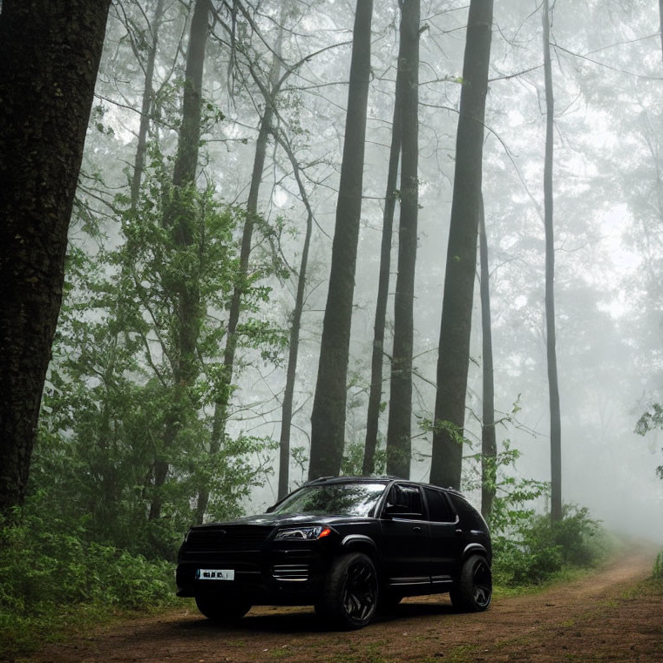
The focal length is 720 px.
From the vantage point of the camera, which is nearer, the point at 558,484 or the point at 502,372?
the point at 558,484

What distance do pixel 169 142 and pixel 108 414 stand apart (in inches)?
1047

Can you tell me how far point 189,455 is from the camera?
38.2ft

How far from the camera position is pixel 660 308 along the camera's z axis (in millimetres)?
61669

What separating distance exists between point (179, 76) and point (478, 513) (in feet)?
37.3

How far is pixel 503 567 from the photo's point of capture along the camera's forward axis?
14678 mm

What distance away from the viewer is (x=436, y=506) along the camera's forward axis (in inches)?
369

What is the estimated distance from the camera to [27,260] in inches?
291

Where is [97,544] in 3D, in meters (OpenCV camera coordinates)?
(-3.10, 2.82, 9.53)

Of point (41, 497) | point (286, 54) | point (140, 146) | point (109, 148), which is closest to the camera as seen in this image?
point (41, 497)

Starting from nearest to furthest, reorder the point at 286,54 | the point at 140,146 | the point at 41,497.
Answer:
the point at 41,497 → the point at 140,146 → the point at 286,54

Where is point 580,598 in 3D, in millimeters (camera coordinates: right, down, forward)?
(3885, 4170, 11217)

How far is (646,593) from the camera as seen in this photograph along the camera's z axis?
37.1 ft

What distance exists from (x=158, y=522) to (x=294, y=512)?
13.1ft

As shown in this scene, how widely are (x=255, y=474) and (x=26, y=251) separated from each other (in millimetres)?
6845

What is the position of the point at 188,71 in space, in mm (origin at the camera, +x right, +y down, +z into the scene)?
(-3271, -5943, 16494)

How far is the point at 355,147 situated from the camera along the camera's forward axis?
655 inches

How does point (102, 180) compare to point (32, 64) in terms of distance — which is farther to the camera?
point (102, 180)

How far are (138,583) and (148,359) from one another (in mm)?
3709

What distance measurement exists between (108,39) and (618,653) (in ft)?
101

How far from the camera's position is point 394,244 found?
135 ft

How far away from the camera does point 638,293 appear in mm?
64202

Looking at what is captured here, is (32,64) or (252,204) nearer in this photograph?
(32,64)
